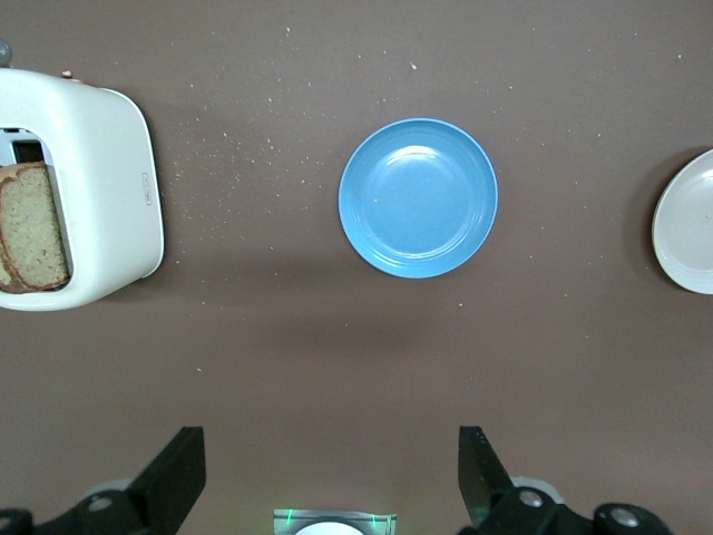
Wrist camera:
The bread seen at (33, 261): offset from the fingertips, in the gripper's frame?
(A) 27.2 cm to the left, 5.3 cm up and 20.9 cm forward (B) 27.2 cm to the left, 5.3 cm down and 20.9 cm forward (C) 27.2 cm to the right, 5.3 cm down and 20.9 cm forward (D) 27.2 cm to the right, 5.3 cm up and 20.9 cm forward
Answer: (A) 27.2 cm to the left, 5.3 cm up and 20.9 cm forward
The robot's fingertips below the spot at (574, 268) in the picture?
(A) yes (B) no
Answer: (A) yes
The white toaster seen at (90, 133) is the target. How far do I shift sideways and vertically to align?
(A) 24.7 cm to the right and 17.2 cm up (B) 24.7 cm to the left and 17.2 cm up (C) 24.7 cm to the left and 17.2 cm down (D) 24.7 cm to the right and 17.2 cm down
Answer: (B) 24.7 cm to the left and 17.2 cm up
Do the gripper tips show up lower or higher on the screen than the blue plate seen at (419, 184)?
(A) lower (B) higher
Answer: (A) lower
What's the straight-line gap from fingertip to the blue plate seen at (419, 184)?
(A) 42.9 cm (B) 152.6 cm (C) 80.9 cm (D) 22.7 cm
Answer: (A) 42.9 cm
